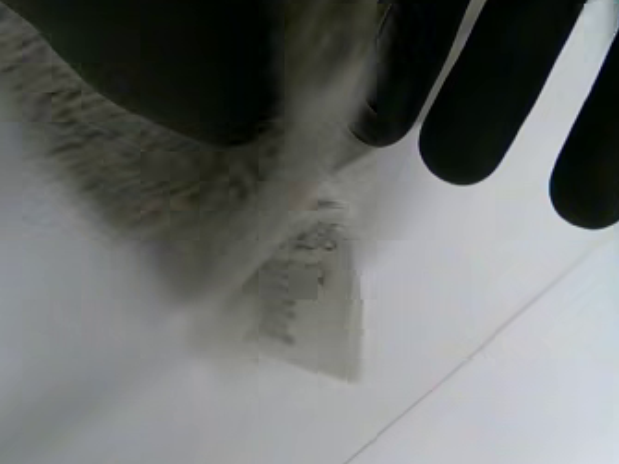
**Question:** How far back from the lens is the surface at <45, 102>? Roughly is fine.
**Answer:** 18 centimeters

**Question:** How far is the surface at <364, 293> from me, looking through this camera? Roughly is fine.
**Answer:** 23 centimeters

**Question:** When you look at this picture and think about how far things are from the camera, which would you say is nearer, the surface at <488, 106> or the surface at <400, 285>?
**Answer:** the surface at <488, 106>

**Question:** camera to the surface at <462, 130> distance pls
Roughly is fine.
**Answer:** 13 centimeters

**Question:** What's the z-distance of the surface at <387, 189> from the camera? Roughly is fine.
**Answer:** 23 centimeters

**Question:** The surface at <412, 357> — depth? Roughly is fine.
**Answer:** 23 centimeters

